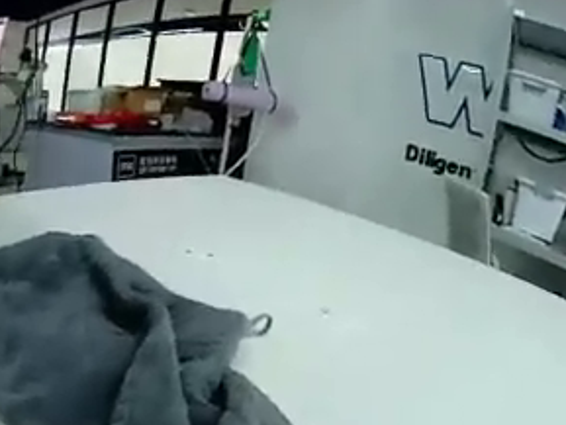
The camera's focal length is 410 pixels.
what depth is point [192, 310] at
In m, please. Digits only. 0.359
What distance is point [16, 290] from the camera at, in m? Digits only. 0.362
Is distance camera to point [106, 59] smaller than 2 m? no
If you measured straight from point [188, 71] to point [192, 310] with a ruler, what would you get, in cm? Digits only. 399.1
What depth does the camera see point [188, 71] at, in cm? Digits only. 394.5
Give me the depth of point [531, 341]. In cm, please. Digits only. 52.3
